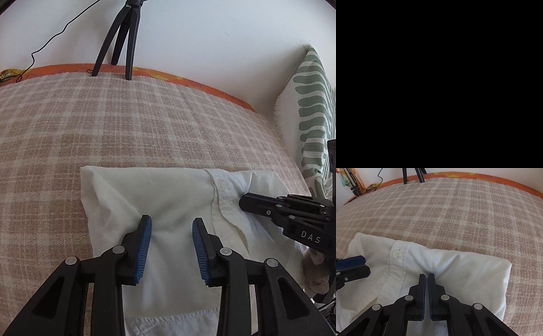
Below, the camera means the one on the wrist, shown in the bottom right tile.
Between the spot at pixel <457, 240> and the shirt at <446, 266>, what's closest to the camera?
The shirt at <446, 266>.
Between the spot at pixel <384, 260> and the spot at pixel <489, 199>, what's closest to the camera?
The spot at pixel <384, 260>.
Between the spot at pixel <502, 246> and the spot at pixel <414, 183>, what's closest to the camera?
The spot at pixel <502, 246>.
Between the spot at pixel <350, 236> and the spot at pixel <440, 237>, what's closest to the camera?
The spot at pixel <440, 237>.
